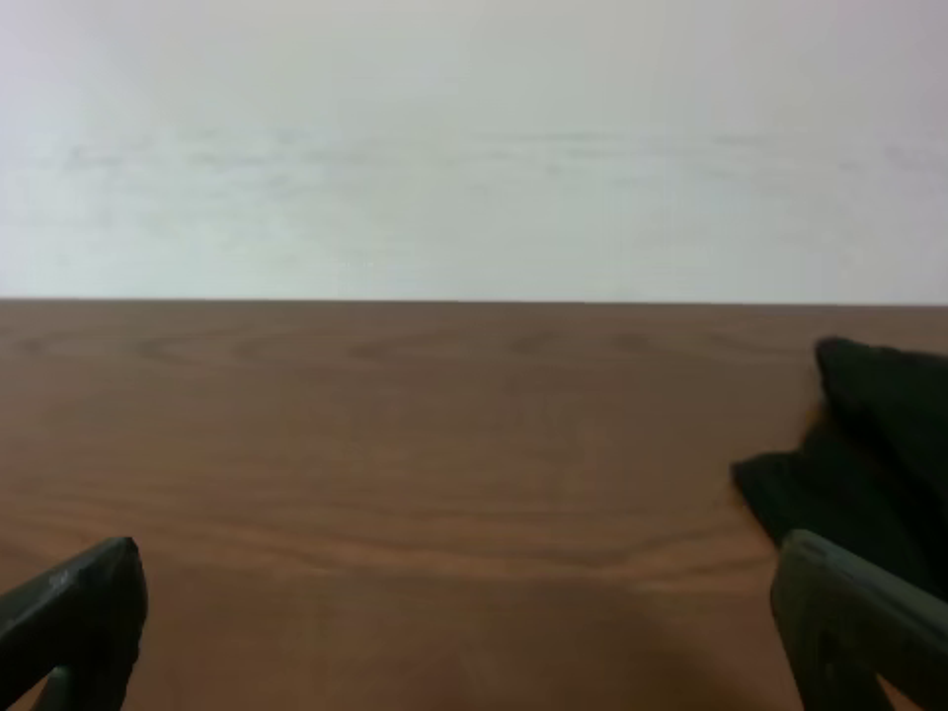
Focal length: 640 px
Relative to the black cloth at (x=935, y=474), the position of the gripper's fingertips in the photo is lower.
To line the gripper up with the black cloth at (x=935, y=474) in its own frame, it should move 25.5cm to the right and 12.7cm down.
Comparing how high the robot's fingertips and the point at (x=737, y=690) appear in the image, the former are higher.
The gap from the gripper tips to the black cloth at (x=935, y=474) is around 35.3cm.
